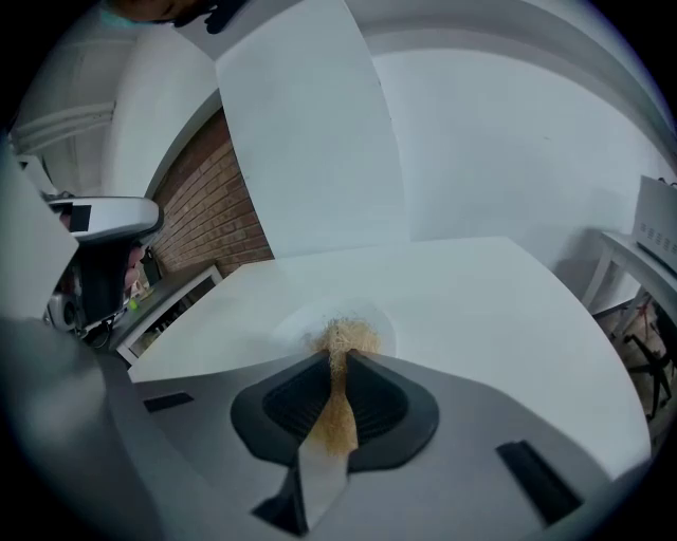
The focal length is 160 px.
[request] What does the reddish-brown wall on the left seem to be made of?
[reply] Brick
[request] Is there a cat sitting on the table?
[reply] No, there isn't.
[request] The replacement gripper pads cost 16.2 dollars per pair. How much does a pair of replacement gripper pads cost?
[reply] 16.2 dollars
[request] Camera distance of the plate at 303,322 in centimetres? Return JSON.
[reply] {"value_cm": 22.3}
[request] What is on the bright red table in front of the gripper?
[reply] The table is white, not red, and it has a pale round dish with a tan, bristly-looking thing at it.
